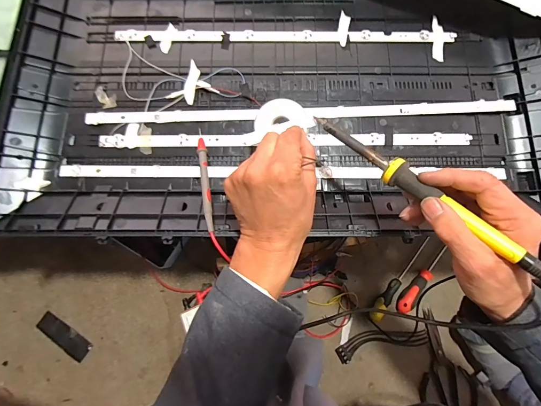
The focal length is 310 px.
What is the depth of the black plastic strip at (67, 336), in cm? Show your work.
Endpoints: (41, 317), (87, 355)
True size ≈ 11.4 cm
Size in pixels = √((87 - 41)² + (355 - 317)²) = 60 px
Distance from the camera = focal length × true size / size in pixels = 310 × 11.4 / 60 = 58.9 cm
